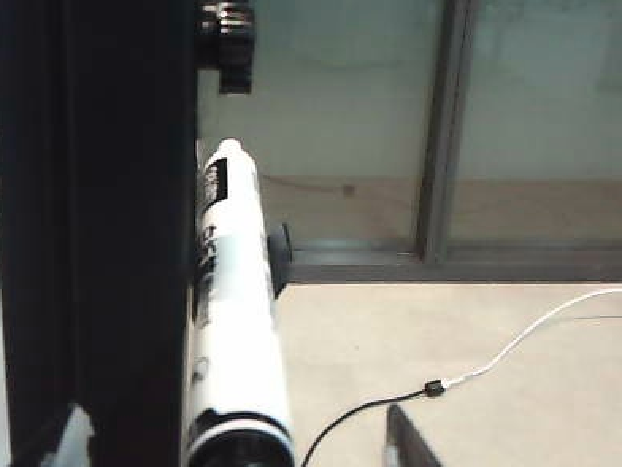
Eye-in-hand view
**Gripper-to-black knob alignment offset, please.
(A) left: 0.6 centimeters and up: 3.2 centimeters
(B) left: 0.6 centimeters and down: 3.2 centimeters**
A

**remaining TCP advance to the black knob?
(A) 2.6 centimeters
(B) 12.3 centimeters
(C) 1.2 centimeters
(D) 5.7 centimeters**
D

